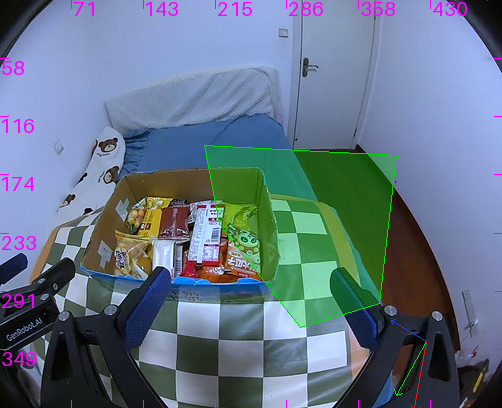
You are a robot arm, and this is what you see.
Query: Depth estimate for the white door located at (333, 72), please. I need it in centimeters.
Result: Roughly 134.2 cm.
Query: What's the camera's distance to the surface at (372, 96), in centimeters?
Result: Roughly 146.7 cm.
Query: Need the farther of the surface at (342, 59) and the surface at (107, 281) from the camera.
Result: The surface at (342, 59).
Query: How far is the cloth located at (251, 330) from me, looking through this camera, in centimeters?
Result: Roughly 30.2 cm.
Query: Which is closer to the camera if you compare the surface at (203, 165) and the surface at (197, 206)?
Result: The surface at (197, 206).
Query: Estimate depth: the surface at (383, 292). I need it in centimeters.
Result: Roughly 103.1 cm.
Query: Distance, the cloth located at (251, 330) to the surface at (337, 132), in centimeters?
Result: Roughly 219.6 cm.
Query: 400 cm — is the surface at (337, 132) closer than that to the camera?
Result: Yes.
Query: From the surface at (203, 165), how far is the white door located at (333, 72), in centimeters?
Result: Roughly 150.2 cm.
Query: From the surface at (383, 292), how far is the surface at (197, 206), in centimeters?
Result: Roughly 134.2 cm.
